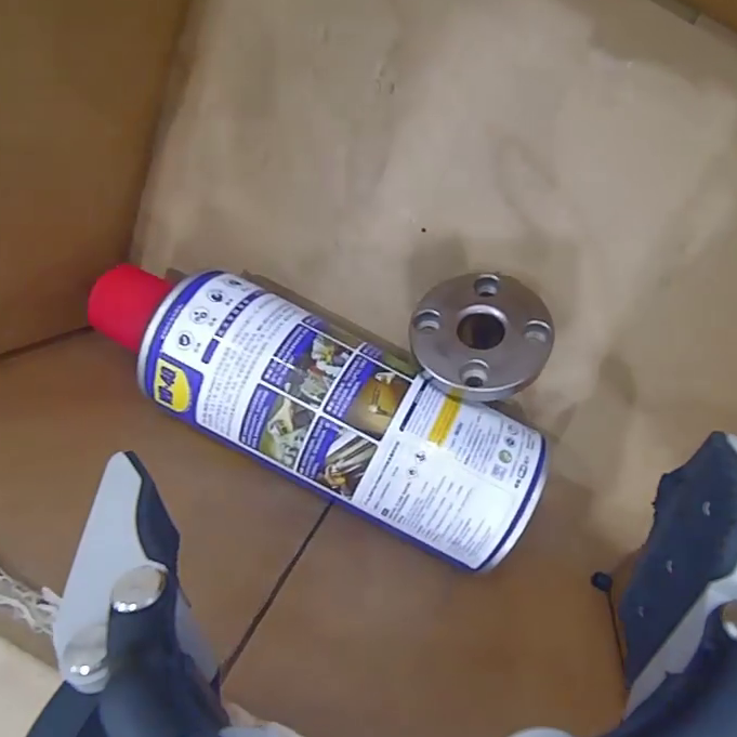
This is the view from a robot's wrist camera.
Lengthwise, the spray can located at (325,417) comes in at around 0.190 m.
The camera is separated from the spray can located at (325,417) by 0.186 m.
The spray can located at (325,417) measures 0.059 m across.
In camera coordinates, the round metal flange located at (483,336) has a depth of 0.204 m.
